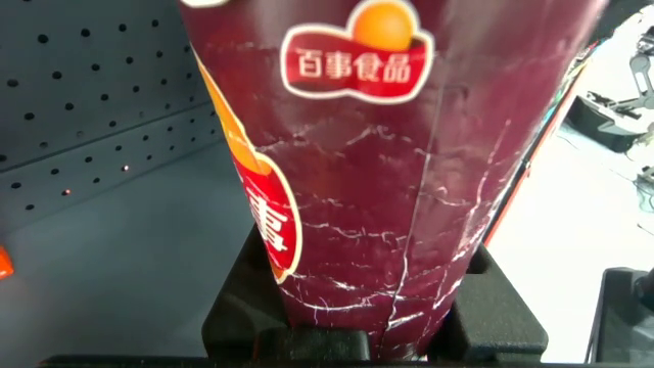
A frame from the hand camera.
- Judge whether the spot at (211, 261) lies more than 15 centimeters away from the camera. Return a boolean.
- True
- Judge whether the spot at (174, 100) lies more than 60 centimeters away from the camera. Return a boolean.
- False
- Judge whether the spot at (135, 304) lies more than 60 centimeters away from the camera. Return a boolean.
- False
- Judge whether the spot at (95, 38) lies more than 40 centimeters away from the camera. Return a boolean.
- False
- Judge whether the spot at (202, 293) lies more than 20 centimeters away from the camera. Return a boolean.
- True
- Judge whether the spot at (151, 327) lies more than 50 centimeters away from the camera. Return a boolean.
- False
